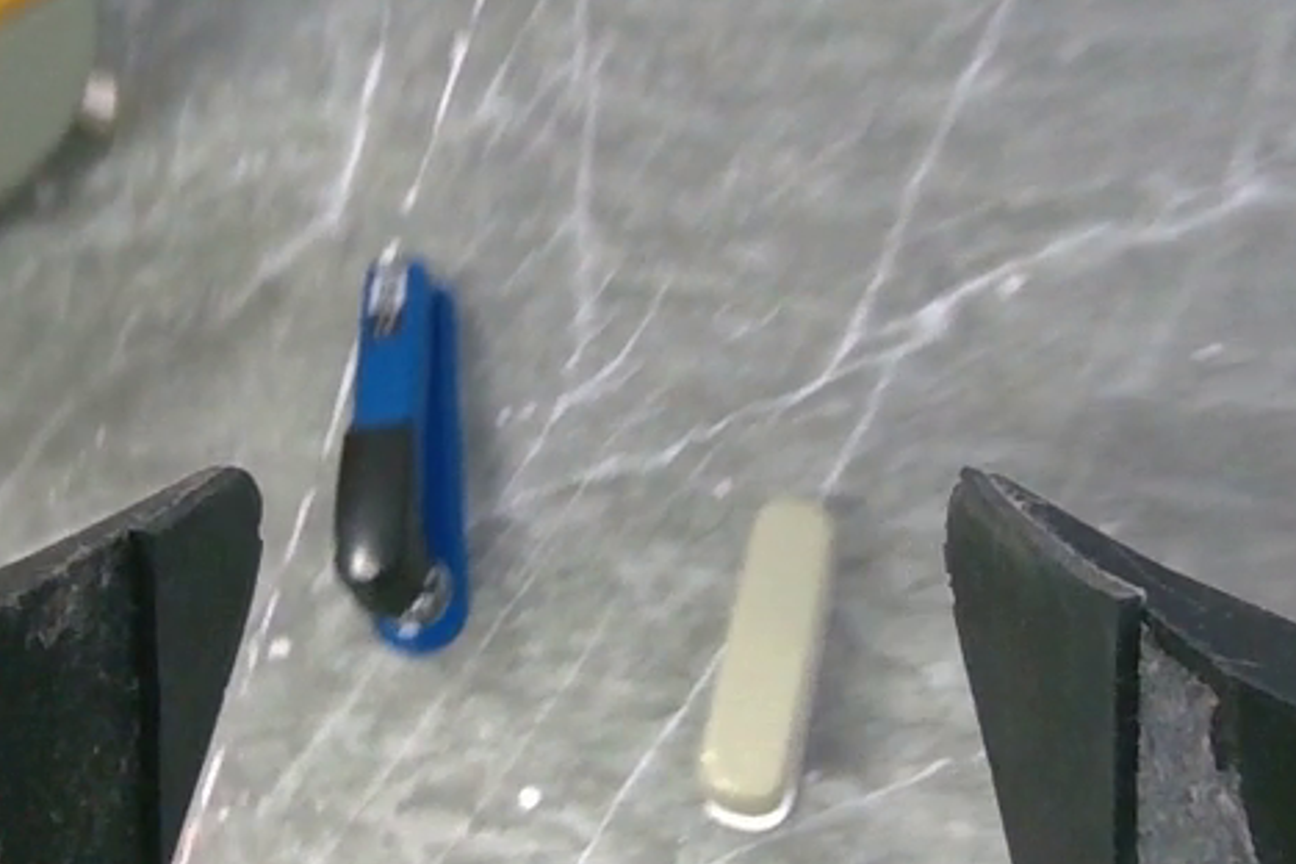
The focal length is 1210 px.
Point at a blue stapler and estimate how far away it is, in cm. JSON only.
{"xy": [400, 461], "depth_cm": 42.2}
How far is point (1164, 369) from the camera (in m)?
0.46
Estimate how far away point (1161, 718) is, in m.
0.09
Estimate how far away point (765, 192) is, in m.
0.51
